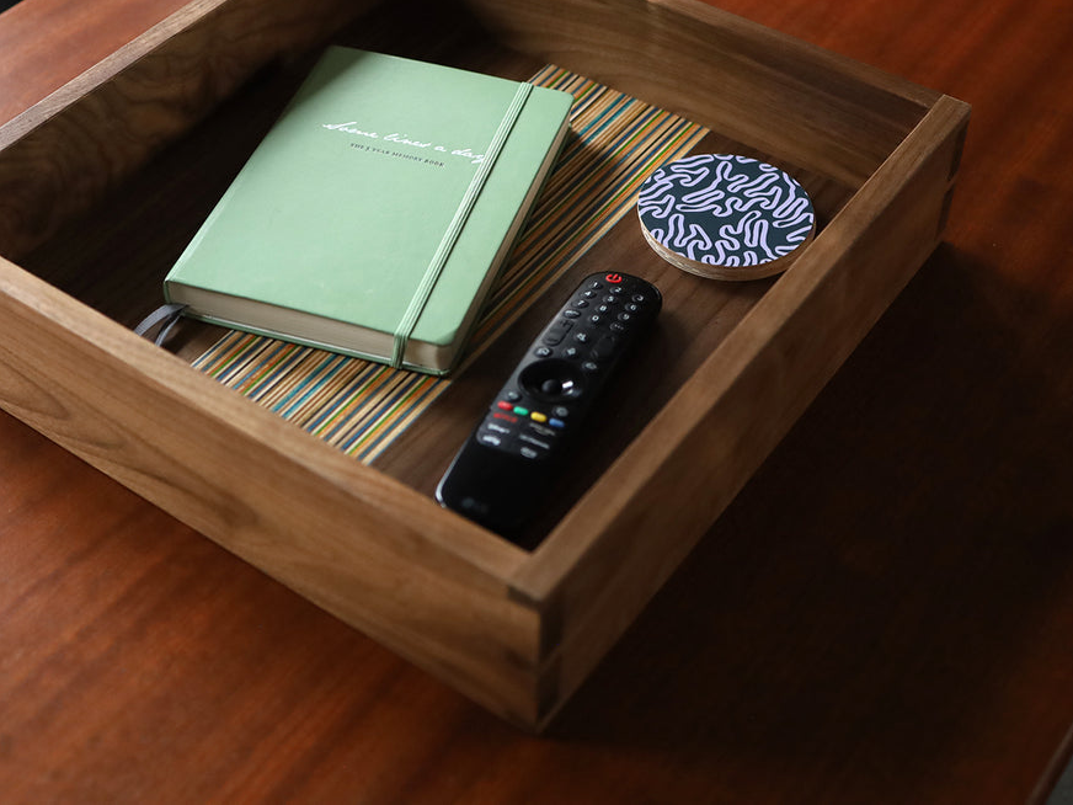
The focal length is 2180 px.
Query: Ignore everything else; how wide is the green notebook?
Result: 164 millimeters
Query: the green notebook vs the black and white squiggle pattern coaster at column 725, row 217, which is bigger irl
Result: The green notebook
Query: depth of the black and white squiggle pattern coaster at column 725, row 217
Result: 1188 millimeters
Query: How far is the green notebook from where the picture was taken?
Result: 1180 millimeters
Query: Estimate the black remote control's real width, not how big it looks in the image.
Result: 43 millimeters
